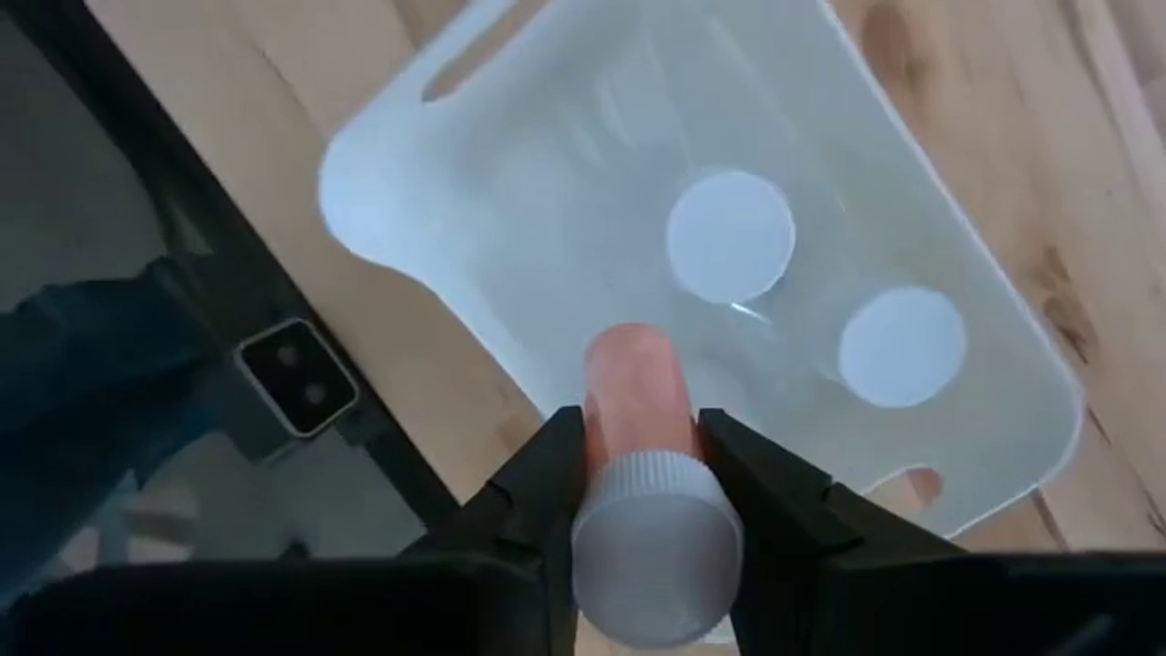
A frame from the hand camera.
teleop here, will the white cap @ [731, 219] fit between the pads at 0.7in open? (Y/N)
N
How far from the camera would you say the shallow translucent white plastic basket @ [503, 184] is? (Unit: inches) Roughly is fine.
9in
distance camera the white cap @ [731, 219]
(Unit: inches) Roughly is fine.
6in
